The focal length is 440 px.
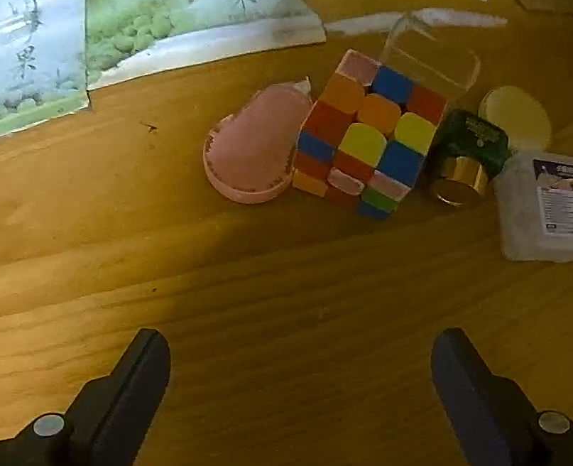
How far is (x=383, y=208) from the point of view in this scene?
0.210 meters

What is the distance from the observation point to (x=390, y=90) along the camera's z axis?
0.627ft

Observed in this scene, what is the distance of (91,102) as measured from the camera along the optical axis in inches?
9.23

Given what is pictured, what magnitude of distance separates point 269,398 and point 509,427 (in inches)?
5.81

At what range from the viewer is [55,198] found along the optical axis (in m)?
0.218

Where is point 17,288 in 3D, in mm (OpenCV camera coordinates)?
(-146, 31, 203)

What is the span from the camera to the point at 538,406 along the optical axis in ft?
0.696

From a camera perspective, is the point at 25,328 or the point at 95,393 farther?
the point at 25,328

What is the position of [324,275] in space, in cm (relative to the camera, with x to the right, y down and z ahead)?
(2.0, 2.2, 22.2)

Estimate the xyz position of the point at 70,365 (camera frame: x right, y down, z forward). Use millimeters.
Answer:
(-111, 68, 197)

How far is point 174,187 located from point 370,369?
139mm

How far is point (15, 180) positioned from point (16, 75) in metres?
0.076

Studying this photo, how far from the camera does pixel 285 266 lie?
221 mm

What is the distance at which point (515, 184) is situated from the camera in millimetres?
217

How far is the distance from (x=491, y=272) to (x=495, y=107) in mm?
103

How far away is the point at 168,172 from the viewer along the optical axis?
228mm

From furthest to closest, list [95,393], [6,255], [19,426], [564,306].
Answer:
[564,306] > [6,255] > [19,426] > [95,393]

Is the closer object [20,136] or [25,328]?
[25,328]

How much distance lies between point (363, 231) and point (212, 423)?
126 millimetres

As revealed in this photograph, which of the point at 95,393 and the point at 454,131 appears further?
the point at 454,131

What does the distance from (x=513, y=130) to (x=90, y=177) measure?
252mm

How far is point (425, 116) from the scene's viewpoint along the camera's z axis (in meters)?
0.189

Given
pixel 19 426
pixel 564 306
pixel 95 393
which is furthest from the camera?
pixel 564 306
